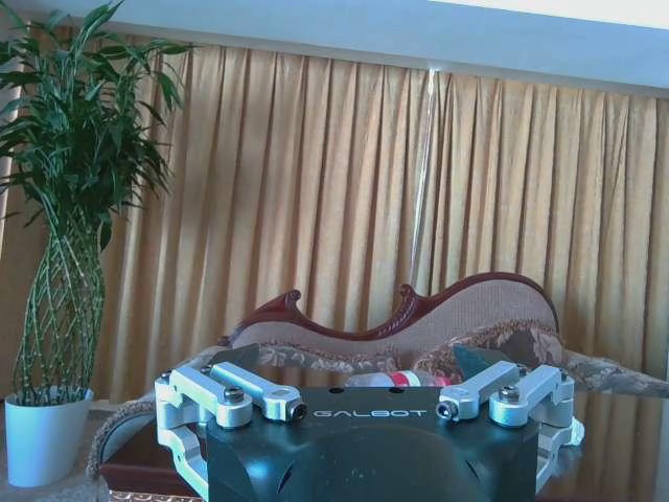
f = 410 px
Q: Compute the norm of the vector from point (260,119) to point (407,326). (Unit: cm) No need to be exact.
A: 155 cm
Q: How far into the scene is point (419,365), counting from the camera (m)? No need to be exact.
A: 1.79 m
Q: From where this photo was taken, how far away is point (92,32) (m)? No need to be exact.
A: 1.74 m
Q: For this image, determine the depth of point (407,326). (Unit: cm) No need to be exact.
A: 205 cm
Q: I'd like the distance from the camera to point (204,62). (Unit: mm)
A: 2553 mm
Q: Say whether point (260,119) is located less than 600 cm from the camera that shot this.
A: yes
